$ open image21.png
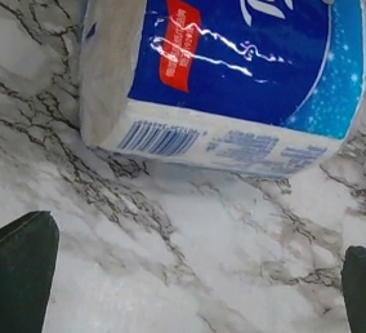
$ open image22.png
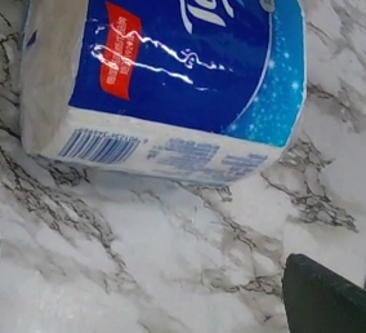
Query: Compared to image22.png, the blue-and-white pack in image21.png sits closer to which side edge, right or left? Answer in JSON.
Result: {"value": "right"}
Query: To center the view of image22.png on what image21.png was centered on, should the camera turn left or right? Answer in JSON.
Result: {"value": "left"}
